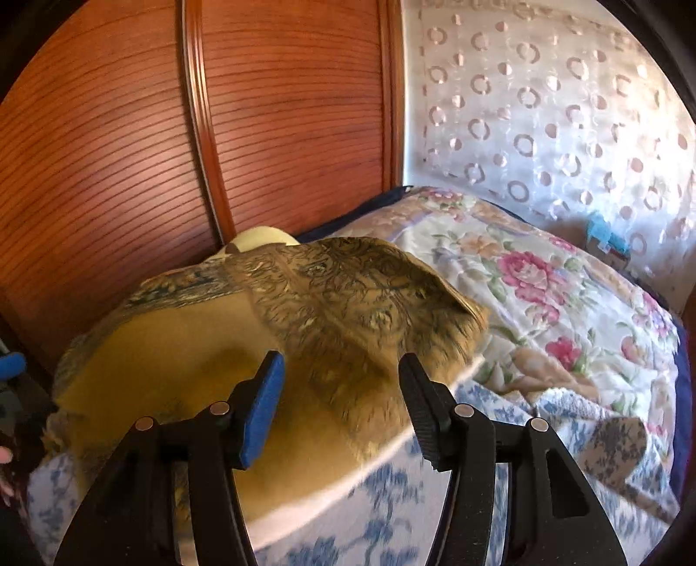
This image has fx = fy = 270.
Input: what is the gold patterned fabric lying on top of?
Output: it's on top of the bed.
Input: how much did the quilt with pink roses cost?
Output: can't tell from the photo
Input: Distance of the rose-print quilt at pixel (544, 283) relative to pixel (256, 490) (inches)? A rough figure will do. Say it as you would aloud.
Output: thirty-four inches
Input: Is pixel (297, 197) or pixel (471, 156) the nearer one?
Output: pixel (297, 197)
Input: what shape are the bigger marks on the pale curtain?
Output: they're round rings.
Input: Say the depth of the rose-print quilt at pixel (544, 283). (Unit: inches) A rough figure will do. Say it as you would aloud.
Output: twenty-five inches
